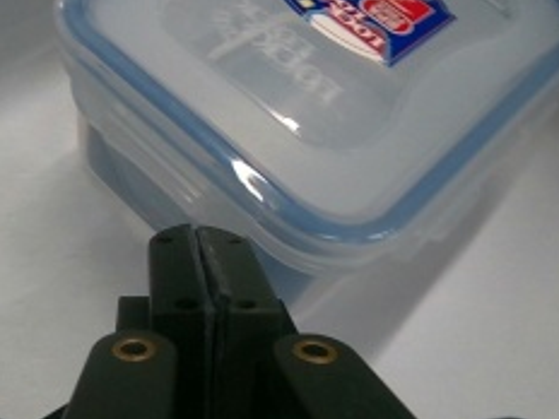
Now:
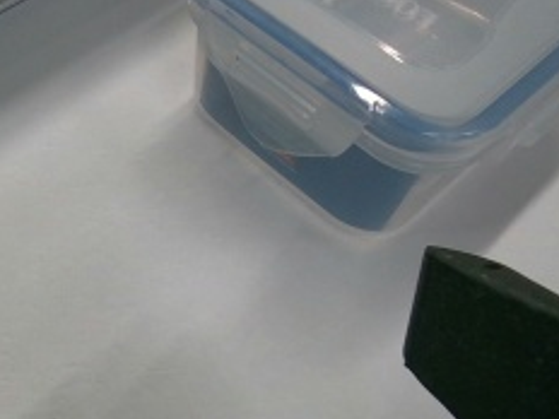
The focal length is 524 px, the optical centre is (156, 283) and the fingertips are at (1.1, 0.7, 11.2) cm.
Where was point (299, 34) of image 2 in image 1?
[183, 102]
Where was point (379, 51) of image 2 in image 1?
[275, 126]
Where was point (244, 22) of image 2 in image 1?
[119, 81]
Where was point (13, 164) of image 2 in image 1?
out of view
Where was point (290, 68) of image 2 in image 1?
[171, 142]
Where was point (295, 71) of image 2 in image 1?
[177, 146]
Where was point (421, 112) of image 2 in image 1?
[319, 208]
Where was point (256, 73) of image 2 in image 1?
[134, 143]
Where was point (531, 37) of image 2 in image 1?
[440, 120]
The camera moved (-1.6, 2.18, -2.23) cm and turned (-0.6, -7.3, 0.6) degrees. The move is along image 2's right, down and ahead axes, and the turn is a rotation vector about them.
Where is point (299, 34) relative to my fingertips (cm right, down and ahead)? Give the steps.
In image 1: (183, 102)
Lens distortion: small
Without the rotation = (183, 102) rotated by (0.6, 7.3, -0.6) degrees = (249, 92)
Shift in y = 92 − 34 = 58 px
Pixels from centre = 92 − 283 = -191 px
Depth = (focal length × move down − pixels from centre × move ahead) ÷ shift = (524 × 2.18 − (-191) × (-2.23)) ÷ 58 = (1142.32 − 425.93) ÷ 58 = 716.39 ÷ 58 = 12.4 cm
Right of the camera = (x − centre x) × depth ÷ focal length = (299 − 156) × 12.4 ÷ 524 = 3.4 cm
Down from the camera = (y − centre y) × depth ÷ focal length = (34 − 283) × 12.4 ÷ 524 = -5.9 cm
Offset = (right, down, depth) − fingertips = (3.4, -5.9, 12.4) − (1.1, 0.7, 11.2) = (2.3, -6.6, 1.2) cm
Between the fingers? no
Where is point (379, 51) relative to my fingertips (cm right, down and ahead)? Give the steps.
In image 1: (275, 126)
Lens distortion: small
Without the rotation = (275, 126) rotated by (0.6, 7.3, -0.6) degrees = (346, 112)
Shift in y = 112 − 51 = 61 px
Pixels from centre = 112 − 283 = -171 px
Depth = (focal length × move down − pixels from centre × move ahead) ÷ shift = (524 × 2.18 − (-171) × (-2.23)) ÷ 61 = (1142.32 − 381.33) ÷ 61 = 760.99 ÷ 61 = 12.5 cm
Right of the camera = (x − centre x) × depth ÷ focal length = (379 − 156) × 12.5 ÷ 524 = 5.3 cm
Down from the camera = (y − centre y) × depth ÷ focal length = (51 − 283) × 12.5 ÷ 524 = -5.5 cm
Offset = (right, down, depth) − fingertips = (5.3, -5.5, 12.5) − (1.1, 0.7, 11.2) = (4.2, -6.2, 1.3) cm
Between the fingers? no
